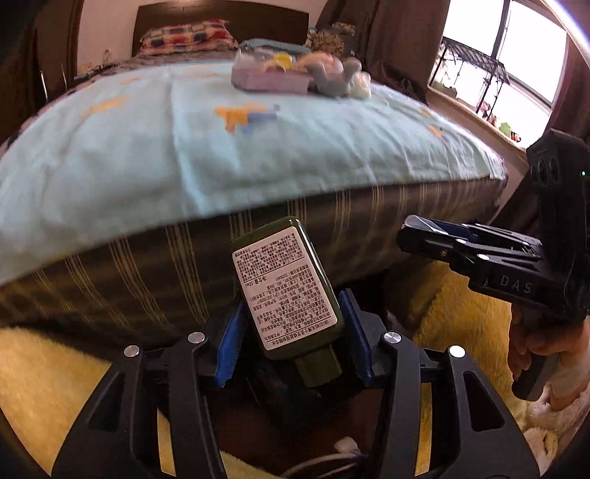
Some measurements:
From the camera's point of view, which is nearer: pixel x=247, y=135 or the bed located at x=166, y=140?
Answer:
The closer one is the bed located at x=166, y=140.
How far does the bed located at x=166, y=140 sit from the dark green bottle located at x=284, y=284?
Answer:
Roughly 4.3 inches.
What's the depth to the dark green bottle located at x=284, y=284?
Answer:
It's 3.9 inches away.
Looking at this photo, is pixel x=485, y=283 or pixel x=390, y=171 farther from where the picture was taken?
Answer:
The farther one is pixel x=390, y=171.
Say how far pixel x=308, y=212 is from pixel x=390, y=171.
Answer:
I'd say 3.6 inches.
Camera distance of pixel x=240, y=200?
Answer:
Roughly 5.1 inches from the viewpoint.
